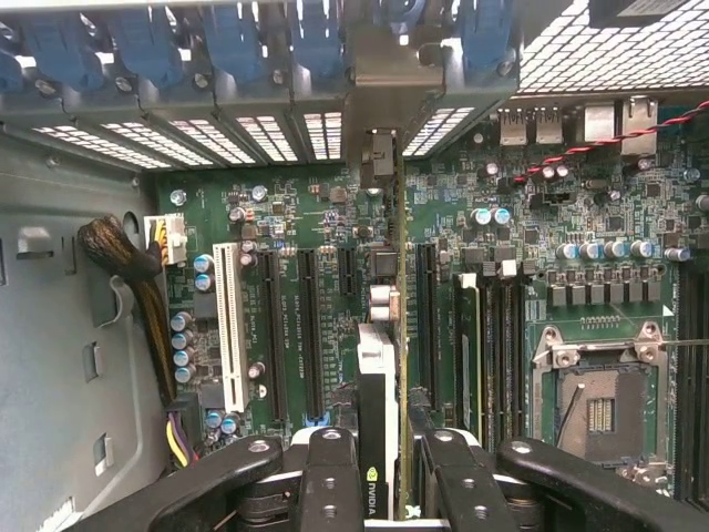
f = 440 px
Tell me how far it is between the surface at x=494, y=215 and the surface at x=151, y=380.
About 7.7 inches.
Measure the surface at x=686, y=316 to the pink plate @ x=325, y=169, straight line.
I'd need a view that shows the pink plate, and this one doesn't.
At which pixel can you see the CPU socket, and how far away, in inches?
x=599, y=399, 9.4 inches
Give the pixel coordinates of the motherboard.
x=332, y=233
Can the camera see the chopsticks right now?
No.
